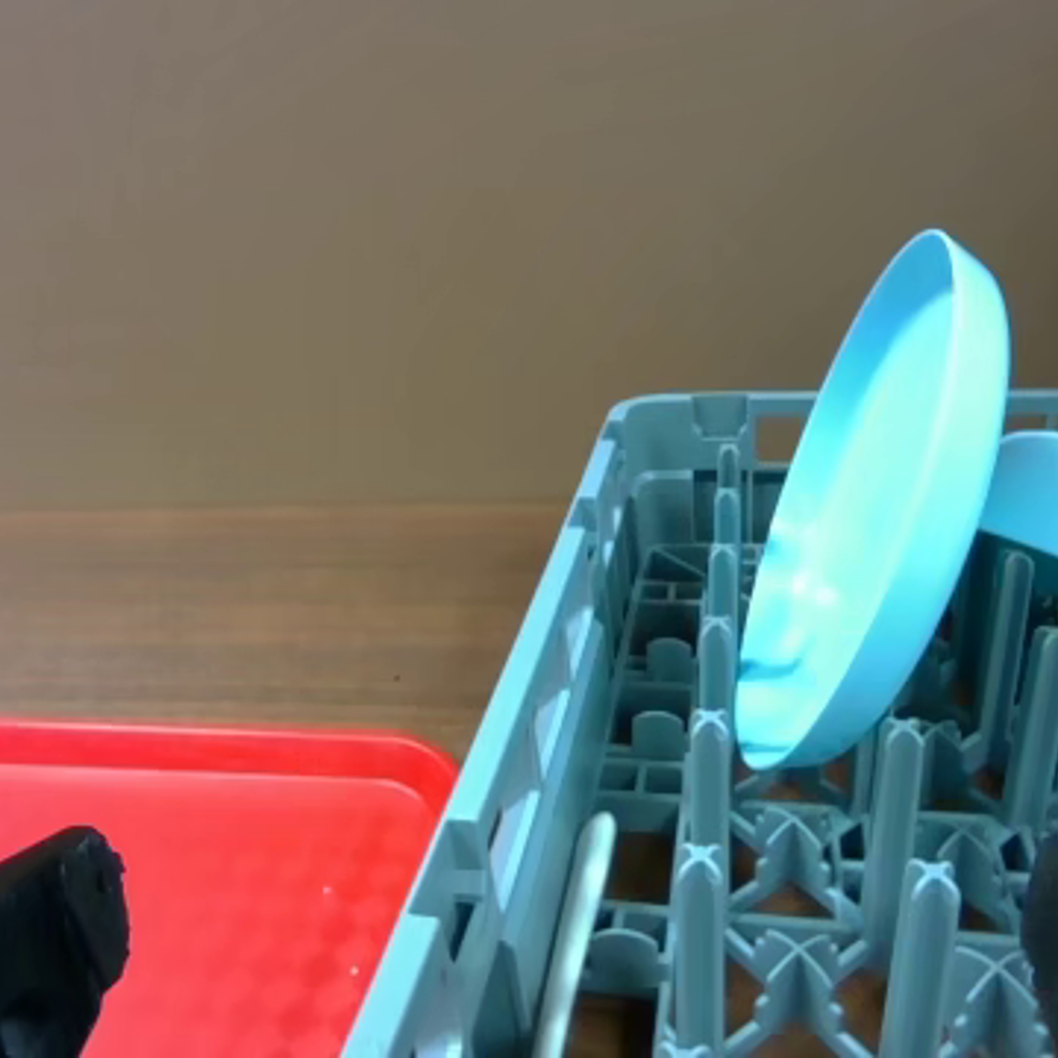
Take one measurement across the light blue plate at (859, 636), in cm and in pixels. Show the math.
Real size: about 15.4 cm
Edges: (793, 766), (965, 250)
Size in pixels = sqrt((965 - 793)^2 + (766 - 250)^2) = 544 px
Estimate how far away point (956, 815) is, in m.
0.331
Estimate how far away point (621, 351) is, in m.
0.595
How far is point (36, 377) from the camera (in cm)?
65.3
